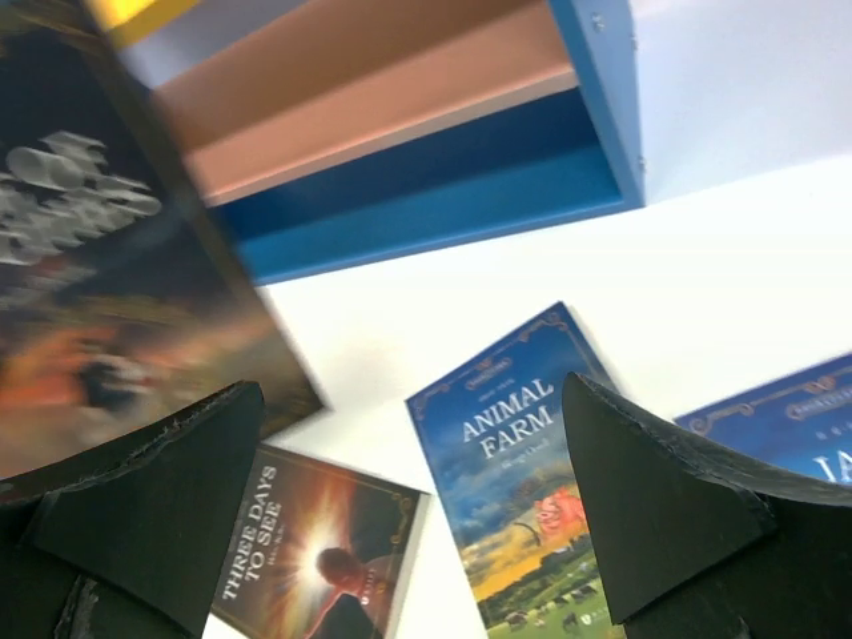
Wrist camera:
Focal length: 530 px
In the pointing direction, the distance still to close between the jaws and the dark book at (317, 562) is 0.036 metres.
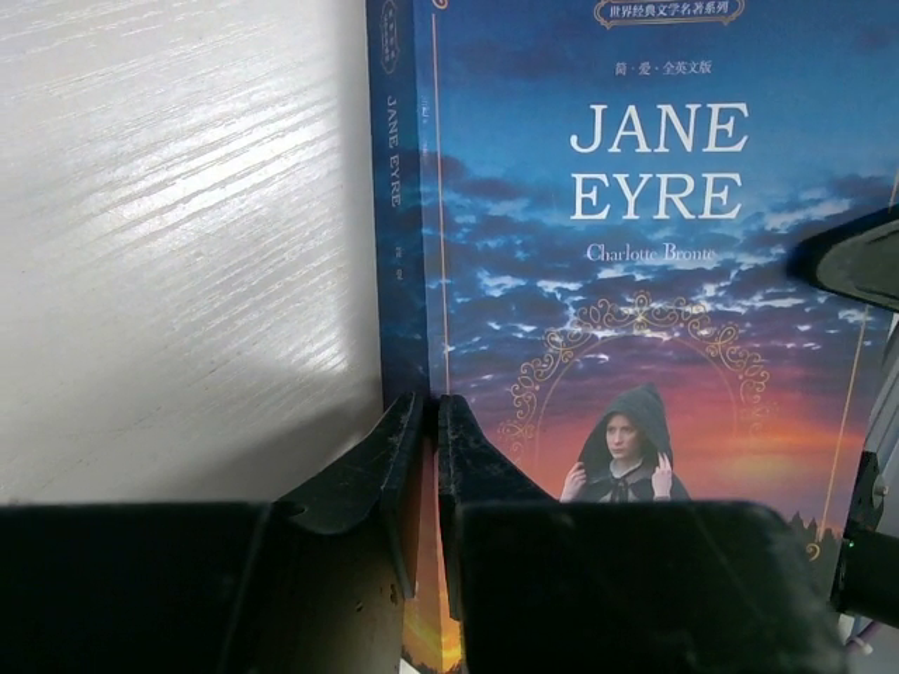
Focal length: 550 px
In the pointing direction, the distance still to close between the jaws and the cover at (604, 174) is 0.040 metres.
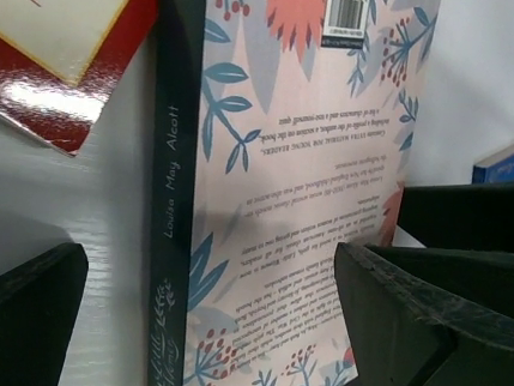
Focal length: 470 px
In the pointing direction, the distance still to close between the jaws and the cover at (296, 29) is 0.050 metres.
